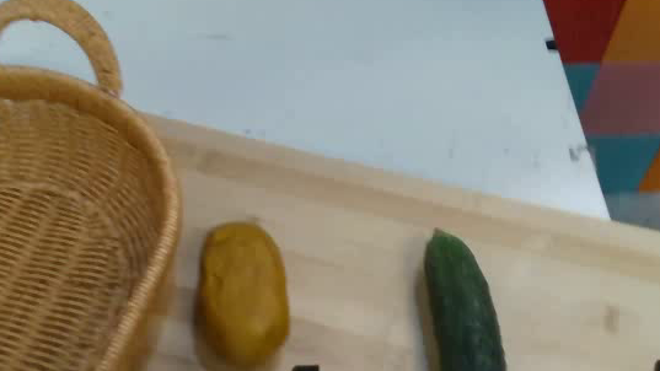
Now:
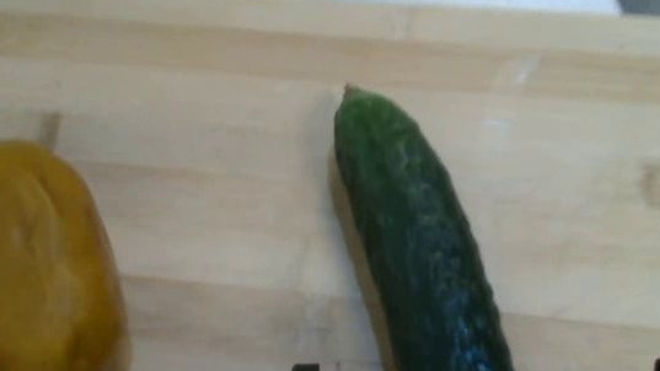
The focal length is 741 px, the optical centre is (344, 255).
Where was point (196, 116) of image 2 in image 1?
[339, 232]
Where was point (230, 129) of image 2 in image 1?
[358, 243]
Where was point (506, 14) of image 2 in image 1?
[537, 206]
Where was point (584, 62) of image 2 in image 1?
[581, 241]
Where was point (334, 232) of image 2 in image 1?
[413, 312]
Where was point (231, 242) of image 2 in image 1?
[350, 307]
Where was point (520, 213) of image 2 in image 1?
[529, 321]
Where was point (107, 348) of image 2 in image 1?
[281, 342]
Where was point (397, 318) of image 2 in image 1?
[447, 359]
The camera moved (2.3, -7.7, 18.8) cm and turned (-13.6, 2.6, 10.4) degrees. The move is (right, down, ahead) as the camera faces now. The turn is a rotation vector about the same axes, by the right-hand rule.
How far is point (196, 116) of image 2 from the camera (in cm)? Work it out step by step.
Same point in image 1: (339, 232)
Lens distortion: small
Corrected for the turn = (339, 232) rotated by (13.6, -2.6, -10.4) degrees = (284, 56)
Parallax in x = 284 − 196 = 88 px
Pixels from centre = 284 − 344 = -60 px
Depth = (focal length × move right − pixels from centre × move ahead) / parallax = (741 × 2.3 − (-60) × 18.8) / 88 = (1704.3 − (-1128)) / 88 = 2832.3 / 88 = 32.2 cm
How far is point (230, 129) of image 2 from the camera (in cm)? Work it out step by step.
Same point in image 1: (358, 243)
Lens distortion: small
Corrected for the turn = (358, 243) rotated by (13.6, -2.6, -10.4) degrees = (305, 65)
Parallax in x = 305 − 230 = 75 px
Pixels from centre = 305 − 344 = -39 px
Depth = (focal length × move right − pixels from centre × move ahead) / parallax = (741 × 2.3 − (-39) × 18.8) / 75 = (1704.3 − (-733.2)) / 75 = 2437.5 / 75 = 32.5 cm
